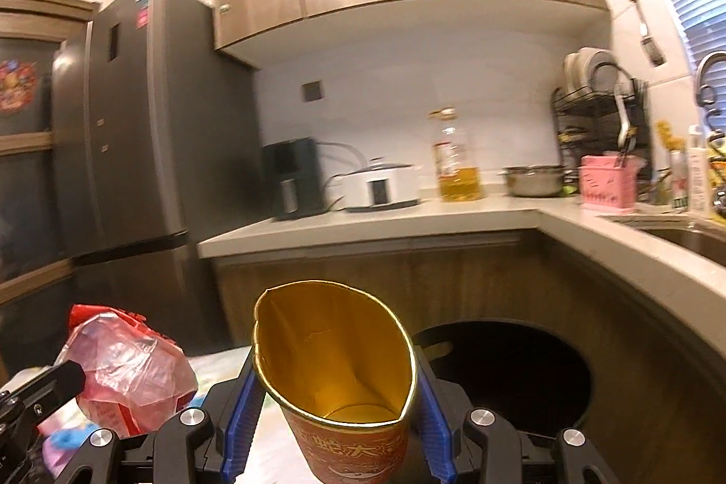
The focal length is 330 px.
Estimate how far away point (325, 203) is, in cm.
129.2
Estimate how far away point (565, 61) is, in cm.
75.0
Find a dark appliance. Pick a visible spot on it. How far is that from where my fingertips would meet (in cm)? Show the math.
Where the fingertips would meet: at (338, 367), depth ≈ 12.9 cm
Dark appliance: at (292, 166), depth ≈ 116.1 cm
Forward = object depth − fingertip depth = 116.1 − 12.9 = 103.2 cm
Right of the fingertips ≈ -16.5 cm
Down from the fingertips ≈ -45.0 cm
Straight-line distance = √(forward² + right² + down²) = √(103.2² + (-16.5)² + (-45.0)²) = 113.8 cm
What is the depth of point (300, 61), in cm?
123.6
